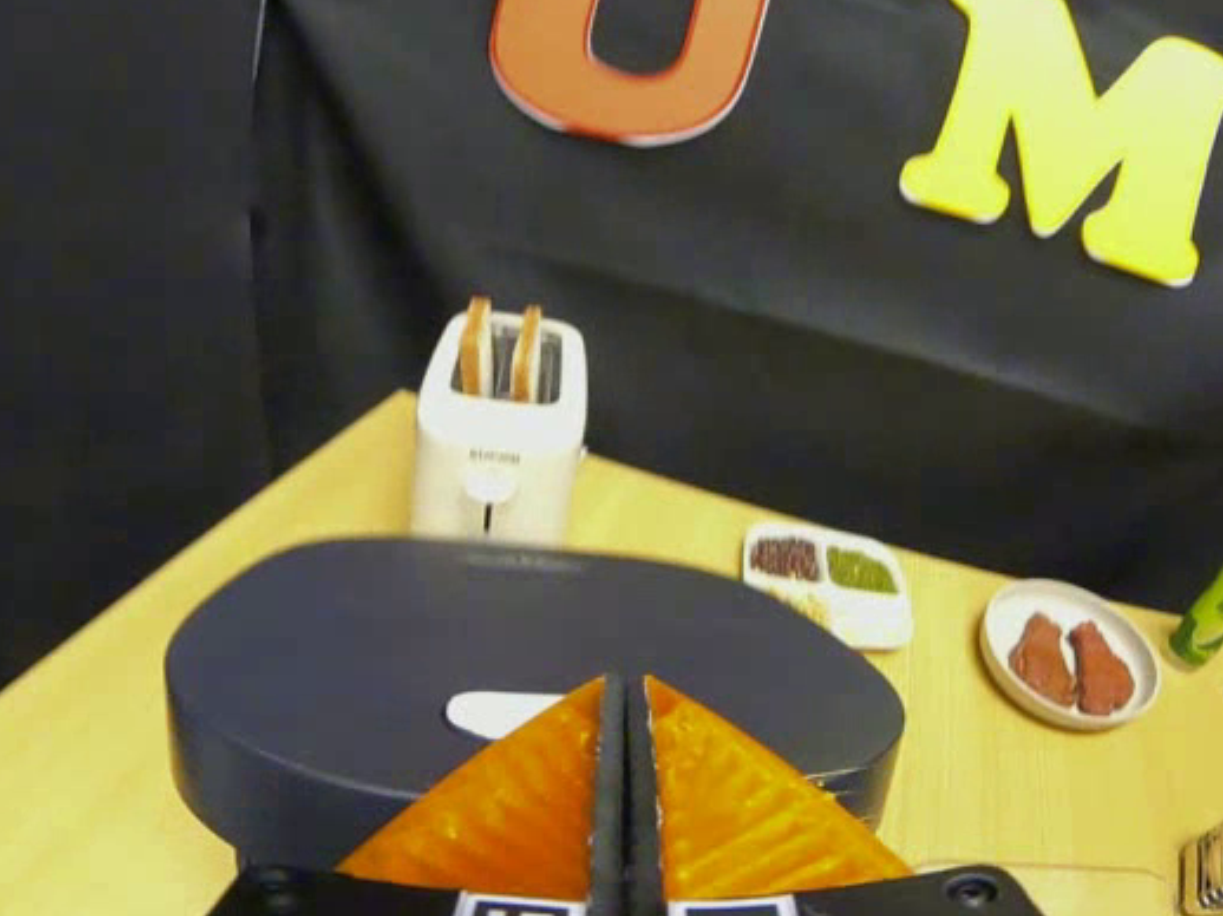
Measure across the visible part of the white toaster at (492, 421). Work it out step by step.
Actual span ~ 11.2 cm
Endpoints: (414, 415), (583, 428)
Span in the image = sqrt((583 - 414)**2 + (428 - 415)**2) = 169 px
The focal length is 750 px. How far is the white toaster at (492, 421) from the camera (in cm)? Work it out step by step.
Depth = focal length * actual span / span in the image = 750 * 11.2 / 169 = 49.7 cm
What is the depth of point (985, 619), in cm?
57.8
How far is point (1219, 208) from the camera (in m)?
0.61
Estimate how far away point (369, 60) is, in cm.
66.9
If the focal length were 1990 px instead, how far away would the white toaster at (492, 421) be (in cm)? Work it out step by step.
Depth = focal length * actual span / span in the image = 1990 * 11.2 / 169 = 131.9 cm
